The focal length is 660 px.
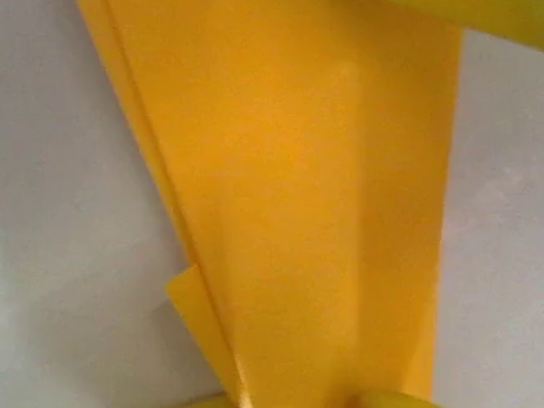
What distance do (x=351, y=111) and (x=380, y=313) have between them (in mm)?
27

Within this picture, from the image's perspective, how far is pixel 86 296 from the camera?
84 millimetres

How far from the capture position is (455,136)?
9.1cm

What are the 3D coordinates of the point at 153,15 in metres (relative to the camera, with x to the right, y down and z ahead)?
(-0.013, -0.021, 0.072)

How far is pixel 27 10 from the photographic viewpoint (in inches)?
2.93

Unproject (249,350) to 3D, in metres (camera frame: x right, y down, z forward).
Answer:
(-0.003, 0.018, 0.082)

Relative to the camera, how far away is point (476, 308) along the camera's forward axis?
0.322ft

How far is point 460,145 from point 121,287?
0.050 m

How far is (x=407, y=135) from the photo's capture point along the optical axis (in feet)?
0.273

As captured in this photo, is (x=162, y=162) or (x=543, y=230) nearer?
(x=162, y=162)

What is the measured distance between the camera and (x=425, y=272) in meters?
0.089

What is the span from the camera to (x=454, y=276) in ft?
0.315

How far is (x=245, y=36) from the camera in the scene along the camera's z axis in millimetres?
75

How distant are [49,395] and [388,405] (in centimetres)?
4.3

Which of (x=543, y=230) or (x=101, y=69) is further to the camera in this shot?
(x=543, y=230)

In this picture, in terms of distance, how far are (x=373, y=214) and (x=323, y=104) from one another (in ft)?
0.051

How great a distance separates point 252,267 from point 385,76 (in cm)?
2.8

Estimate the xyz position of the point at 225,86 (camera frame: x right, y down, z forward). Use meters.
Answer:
(-0.005, -0.013, 0.075)

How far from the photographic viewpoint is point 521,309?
0.100 meters

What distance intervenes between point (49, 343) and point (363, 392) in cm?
4.1
